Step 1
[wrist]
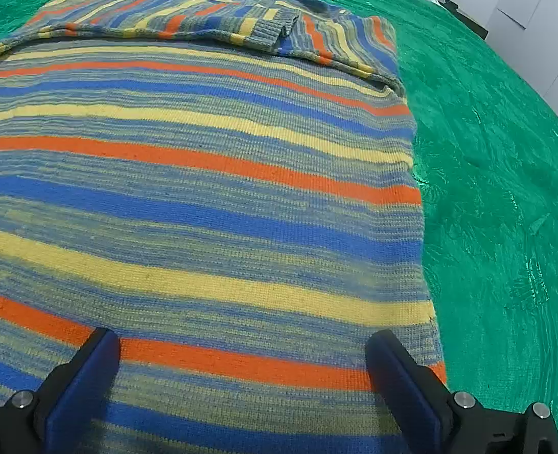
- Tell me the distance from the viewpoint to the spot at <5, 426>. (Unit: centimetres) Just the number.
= 3.9
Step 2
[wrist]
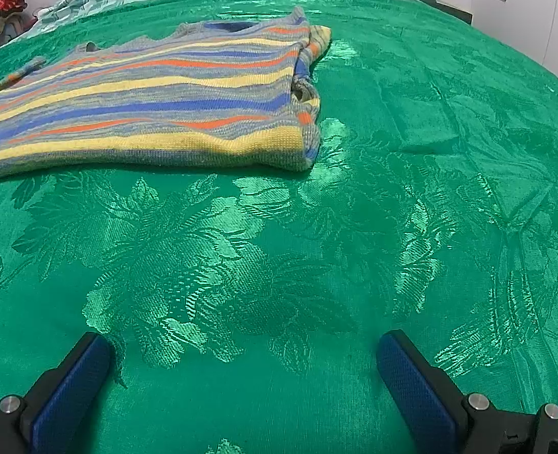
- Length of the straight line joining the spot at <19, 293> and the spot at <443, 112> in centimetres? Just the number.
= 29.6
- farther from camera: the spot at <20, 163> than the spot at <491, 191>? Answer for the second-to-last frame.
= no
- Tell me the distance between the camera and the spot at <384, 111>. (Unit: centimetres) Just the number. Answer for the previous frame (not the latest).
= 19.4
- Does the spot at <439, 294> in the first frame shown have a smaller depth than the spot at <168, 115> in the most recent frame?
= yes
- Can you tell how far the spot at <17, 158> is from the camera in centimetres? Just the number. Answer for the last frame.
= 15.7
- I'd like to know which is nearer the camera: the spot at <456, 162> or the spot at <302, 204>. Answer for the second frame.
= spot at <302, 204>
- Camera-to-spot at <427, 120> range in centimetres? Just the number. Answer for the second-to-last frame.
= 21.1
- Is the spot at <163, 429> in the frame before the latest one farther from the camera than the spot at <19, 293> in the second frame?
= no
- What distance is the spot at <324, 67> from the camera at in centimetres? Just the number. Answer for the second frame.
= 24.1
